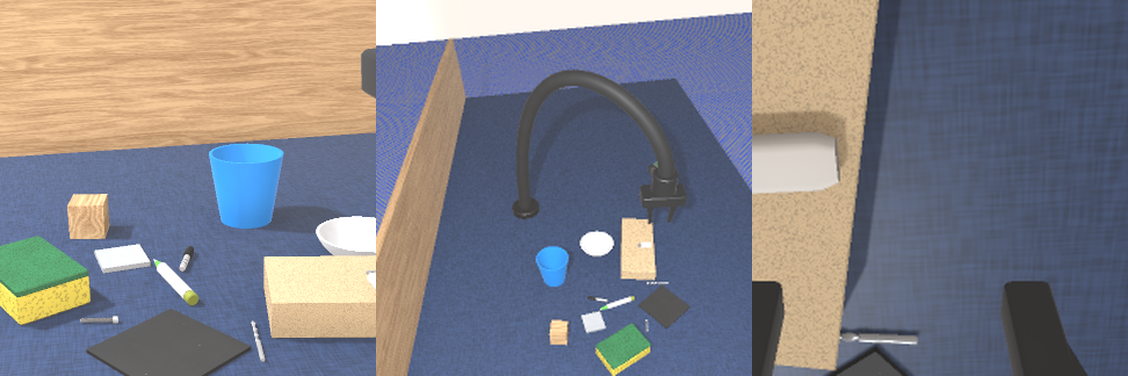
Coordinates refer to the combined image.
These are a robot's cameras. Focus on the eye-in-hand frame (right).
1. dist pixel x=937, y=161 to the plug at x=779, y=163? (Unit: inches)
2.8 in
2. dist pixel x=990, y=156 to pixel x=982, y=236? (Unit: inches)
1.5 in
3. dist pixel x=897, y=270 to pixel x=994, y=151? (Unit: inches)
2.7 in
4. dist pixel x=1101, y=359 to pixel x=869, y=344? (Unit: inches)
4.3 in
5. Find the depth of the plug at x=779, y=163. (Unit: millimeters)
193 mm
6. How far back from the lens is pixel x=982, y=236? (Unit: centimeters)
26.5 cm
